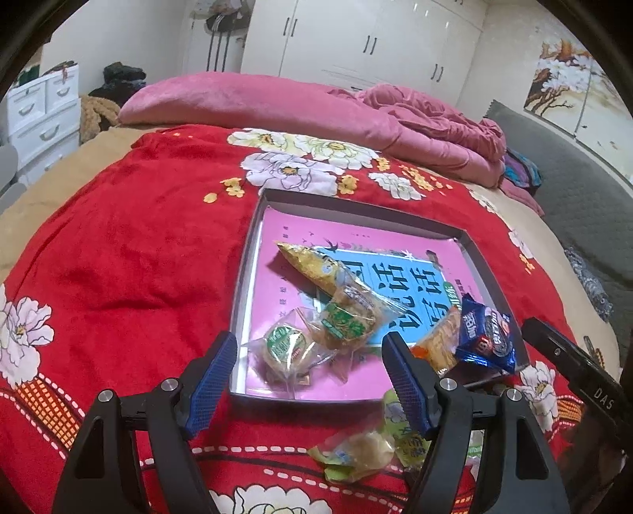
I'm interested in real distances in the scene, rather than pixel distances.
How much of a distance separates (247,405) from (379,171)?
17.43 inches

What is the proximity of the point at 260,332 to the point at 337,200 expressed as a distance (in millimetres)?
185

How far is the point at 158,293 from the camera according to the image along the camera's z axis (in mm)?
180

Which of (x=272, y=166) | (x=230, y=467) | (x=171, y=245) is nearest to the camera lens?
(x=230, y=467)

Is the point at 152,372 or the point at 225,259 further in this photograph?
the point at 225,259

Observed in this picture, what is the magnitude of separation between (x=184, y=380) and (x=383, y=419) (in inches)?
4.71

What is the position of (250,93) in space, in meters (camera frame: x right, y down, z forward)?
(-0.149, -0.433, 0.465)

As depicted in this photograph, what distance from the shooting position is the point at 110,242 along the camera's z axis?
192mm

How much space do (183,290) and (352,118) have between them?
58.1cm

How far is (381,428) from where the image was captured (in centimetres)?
12.5

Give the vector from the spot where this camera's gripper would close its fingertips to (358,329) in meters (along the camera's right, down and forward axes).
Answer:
(0.032, 0.006, 0.033)

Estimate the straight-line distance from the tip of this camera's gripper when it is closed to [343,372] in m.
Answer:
0.063

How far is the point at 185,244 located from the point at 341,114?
0.528m

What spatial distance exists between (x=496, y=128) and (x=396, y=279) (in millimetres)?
1051

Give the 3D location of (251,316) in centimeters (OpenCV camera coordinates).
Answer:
(-4.8, 3.7, 18.9)

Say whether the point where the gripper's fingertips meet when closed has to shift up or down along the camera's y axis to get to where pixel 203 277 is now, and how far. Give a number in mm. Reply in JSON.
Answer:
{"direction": "up", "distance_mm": 29}

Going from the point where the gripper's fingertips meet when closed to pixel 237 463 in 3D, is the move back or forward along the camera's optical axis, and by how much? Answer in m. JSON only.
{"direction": "back", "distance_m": 0.020}

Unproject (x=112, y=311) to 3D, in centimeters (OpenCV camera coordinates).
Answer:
(-17.3, 3.5, 15.7)

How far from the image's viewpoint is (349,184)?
0.346 meters

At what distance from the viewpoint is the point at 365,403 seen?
0.132 m

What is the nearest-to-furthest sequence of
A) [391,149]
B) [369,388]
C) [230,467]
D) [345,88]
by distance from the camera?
[230,467], [369,388], [391,149], [345,88]

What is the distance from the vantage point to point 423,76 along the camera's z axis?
1780mm

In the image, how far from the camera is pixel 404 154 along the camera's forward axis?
0.593m

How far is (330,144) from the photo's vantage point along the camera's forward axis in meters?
0.465

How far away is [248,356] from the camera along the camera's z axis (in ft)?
0.544

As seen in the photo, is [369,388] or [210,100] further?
[210,100]

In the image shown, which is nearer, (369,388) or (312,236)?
(369,388)
